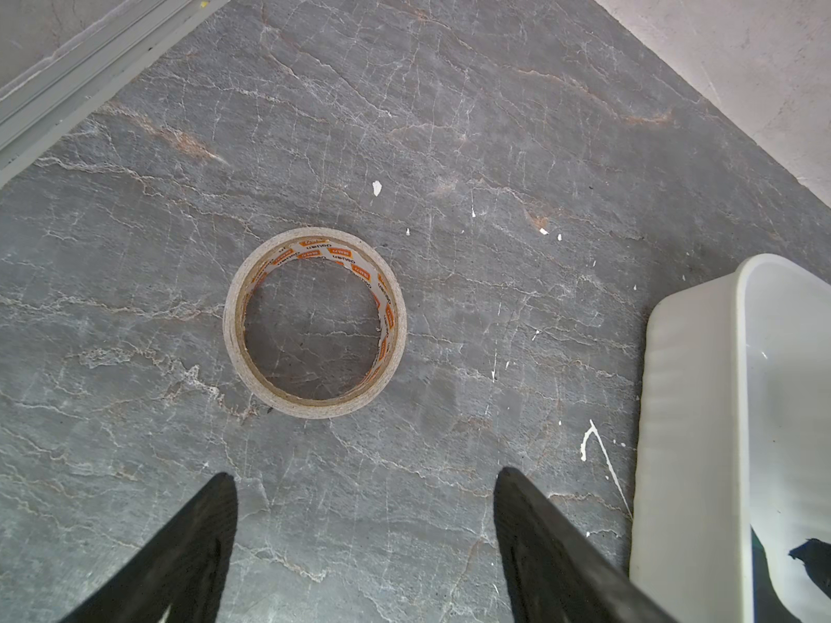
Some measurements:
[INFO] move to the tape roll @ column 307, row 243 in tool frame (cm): 3.2 to the left, 2.9 up, 12.0 forward
